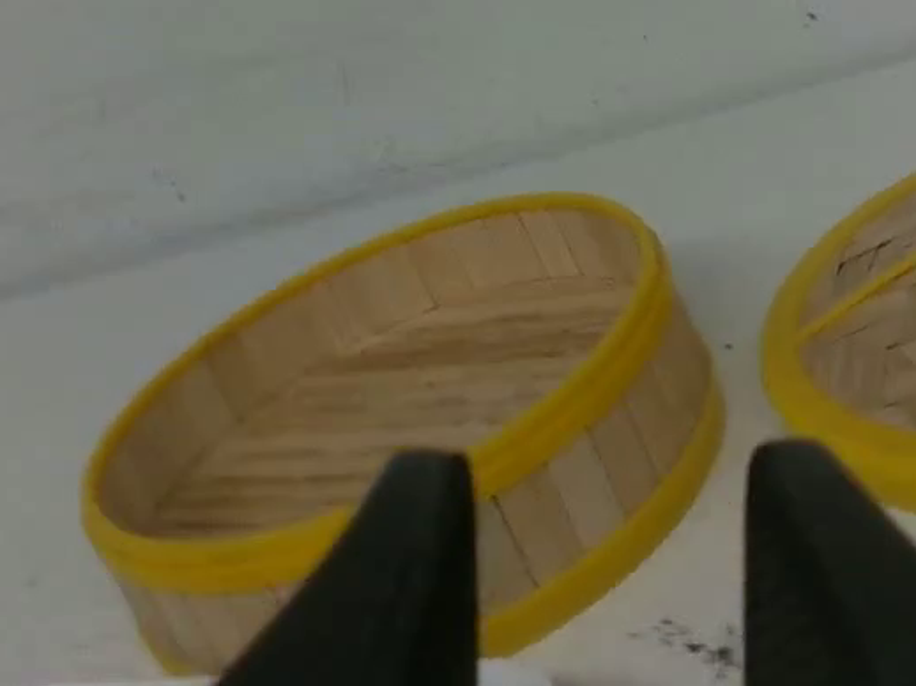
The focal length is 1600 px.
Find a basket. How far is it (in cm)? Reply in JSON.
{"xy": [490, 338], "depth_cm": 64.5}
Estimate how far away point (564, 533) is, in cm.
50.1
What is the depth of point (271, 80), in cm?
96.4
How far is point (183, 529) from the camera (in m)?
0.595
